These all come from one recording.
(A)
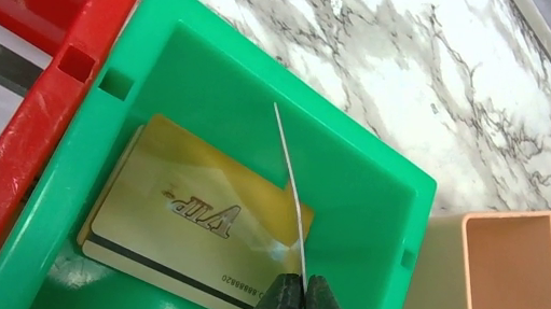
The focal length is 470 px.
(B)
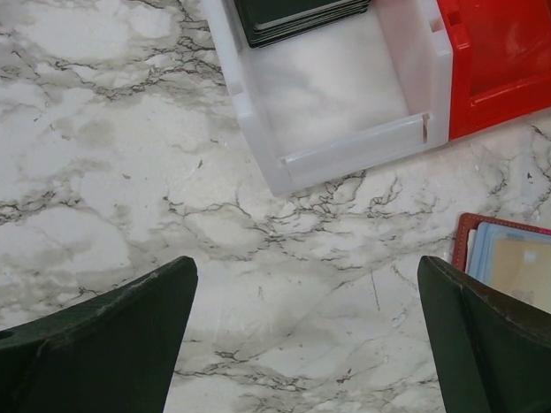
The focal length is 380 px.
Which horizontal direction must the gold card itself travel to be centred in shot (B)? left
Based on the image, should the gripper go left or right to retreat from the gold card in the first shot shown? right
